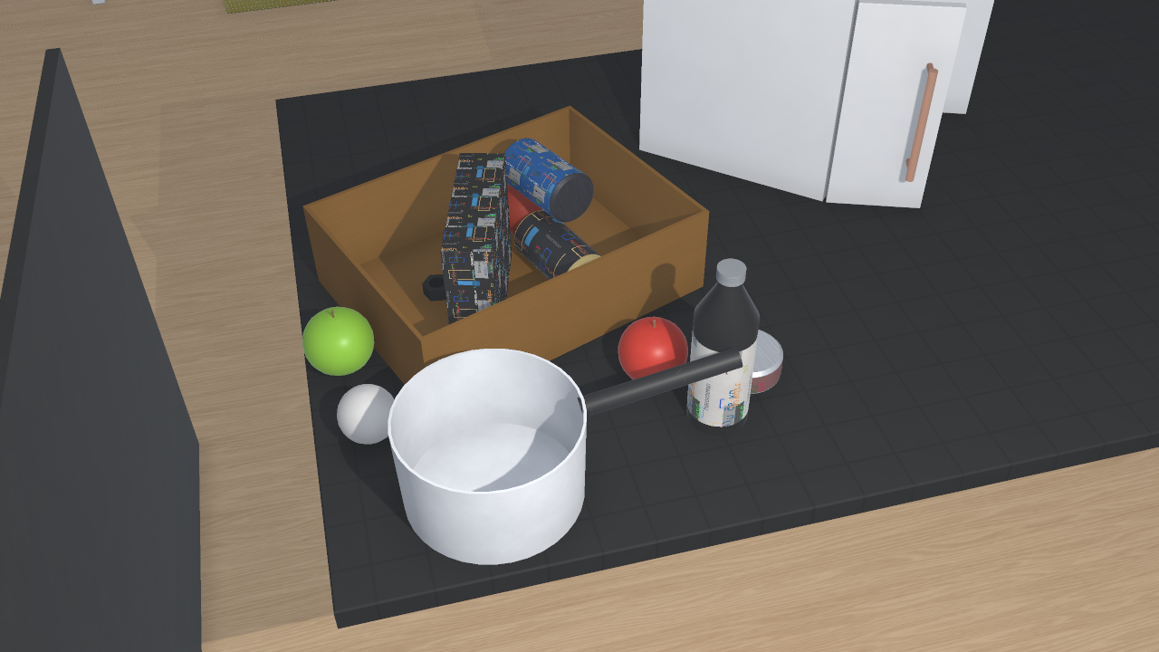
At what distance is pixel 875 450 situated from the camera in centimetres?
125.9

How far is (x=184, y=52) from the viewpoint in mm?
3461

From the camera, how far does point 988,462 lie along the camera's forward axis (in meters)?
1.245

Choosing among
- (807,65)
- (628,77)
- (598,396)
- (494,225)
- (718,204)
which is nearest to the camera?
(598,396)

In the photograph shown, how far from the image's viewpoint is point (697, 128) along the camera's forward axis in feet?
5.344

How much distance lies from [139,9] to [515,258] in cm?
270.7

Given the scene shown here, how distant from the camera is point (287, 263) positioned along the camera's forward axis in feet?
8.873

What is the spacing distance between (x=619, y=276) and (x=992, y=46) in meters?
0.955

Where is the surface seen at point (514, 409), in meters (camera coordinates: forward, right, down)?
(1.273, -0.072, 0.094)

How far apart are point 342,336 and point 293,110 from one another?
0.632m

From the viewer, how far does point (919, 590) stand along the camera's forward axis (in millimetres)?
2006

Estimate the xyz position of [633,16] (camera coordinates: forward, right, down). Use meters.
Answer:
(3.602, 0.170, -0.978)

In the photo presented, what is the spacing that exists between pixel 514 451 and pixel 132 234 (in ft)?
6.175

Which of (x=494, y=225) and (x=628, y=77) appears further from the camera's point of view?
(x=628, y=77)

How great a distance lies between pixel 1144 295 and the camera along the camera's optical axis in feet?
4.746

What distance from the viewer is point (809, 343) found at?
1388 mm

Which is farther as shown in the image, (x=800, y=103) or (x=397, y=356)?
(x=800, y=103)

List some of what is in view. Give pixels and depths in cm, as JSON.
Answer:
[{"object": "box", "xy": [477, 236], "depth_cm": 128.3}, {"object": "can", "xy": [551, 244], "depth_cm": 143.3}]
